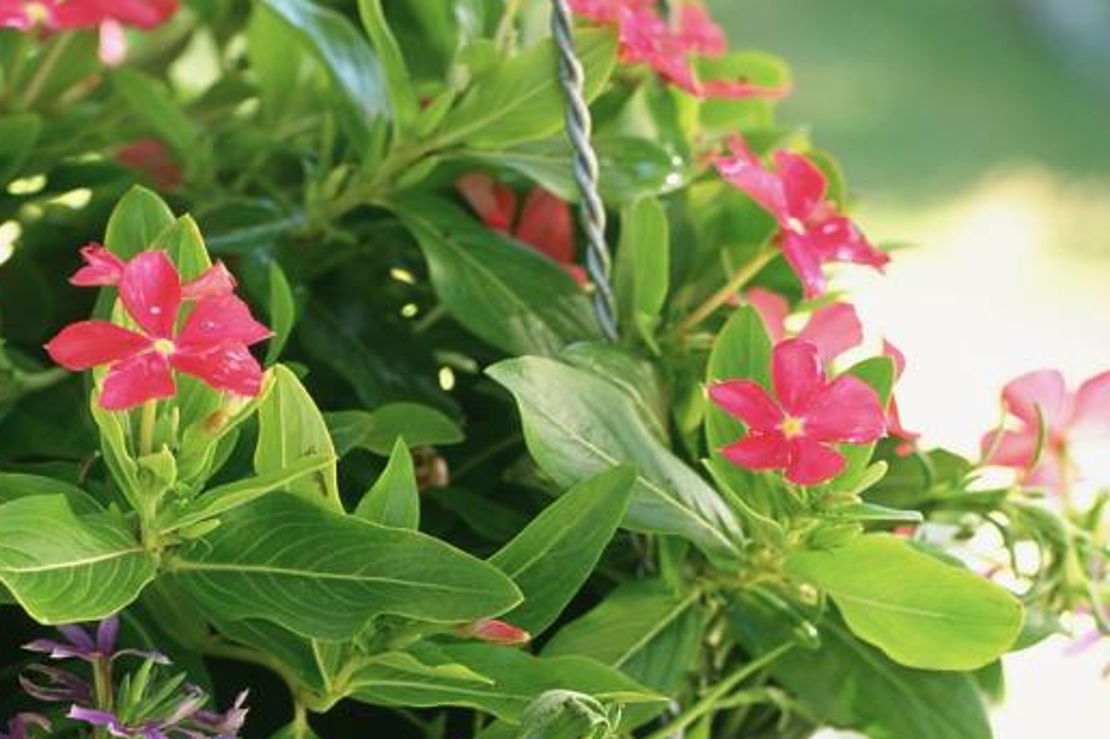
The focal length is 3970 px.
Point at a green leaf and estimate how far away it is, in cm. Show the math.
Location: (335, 572)
Edges: (72, 615), (516, 593)
Apparent span = sqrt((516 - 72)**2 + (615 - 593)**2) = 445 px
Actual span ~ 8.2 cm
Depth = focal length * actual span / apparent span = 3970 * 8.2 / 445 = 73.2 cm
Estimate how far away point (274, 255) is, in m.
0.881
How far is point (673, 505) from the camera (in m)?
0.787
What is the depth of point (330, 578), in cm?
73.7
